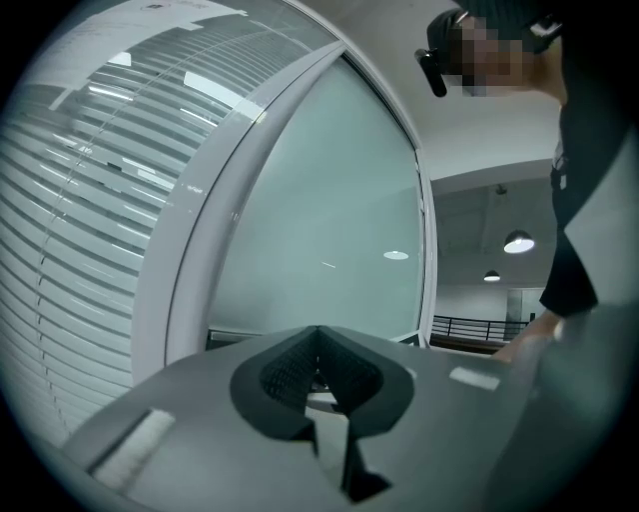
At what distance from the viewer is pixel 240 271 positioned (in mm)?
184

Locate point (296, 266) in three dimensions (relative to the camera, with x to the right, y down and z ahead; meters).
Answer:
(-0.036, 0.020, 0.239)

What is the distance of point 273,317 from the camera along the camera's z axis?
0.688ft

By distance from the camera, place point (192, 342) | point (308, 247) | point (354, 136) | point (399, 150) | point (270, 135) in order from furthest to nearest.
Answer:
point (399, 150), point (354, 136), point (308, 247), point (270, 135), point (192, 342)

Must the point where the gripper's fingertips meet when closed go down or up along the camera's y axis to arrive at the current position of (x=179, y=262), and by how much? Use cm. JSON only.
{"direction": "up", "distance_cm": 4.6}

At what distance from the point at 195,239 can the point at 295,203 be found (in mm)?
161

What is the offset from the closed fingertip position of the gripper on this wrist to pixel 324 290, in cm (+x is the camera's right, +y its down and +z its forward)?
(0.4, 1.4, 16.6)

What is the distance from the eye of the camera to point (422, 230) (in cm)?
70.2

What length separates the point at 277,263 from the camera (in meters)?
0.219

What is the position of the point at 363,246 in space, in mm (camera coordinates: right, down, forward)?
(111, -19, 359)

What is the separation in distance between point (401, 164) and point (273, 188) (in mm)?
707

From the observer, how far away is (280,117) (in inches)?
7.24

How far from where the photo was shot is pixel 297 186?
245mm

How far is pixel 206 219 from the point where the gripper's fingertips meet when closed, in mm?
147

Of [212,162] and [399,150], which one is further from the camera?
[399,150]

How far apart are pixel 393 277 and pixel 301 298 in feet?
1.145

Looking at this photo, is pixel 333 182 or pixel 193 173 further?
pixel 333 182

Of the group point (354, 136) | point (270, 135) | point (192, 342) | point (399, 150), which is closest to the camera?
point (192, 342)

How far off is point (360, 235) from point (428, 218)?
659 millimetres

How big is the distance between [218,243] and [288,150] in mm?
204

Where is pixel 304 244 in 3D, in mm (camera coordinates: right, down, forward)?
(-24, -16, 250)

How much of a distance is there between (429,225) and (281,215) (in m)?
0.841

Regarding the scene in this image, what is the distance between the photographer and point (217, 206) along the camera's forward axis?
0.433 ft

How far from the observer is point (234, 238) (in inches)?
7.09

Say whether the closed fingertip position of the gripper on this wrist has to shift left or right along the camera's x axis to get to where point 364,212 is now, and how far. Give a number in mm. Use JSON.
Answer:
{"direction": "right", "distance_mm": 111}

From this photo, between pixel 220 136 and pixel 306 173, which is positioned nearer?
pixel 220 136

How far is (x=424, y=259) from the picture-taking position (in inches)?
26.89
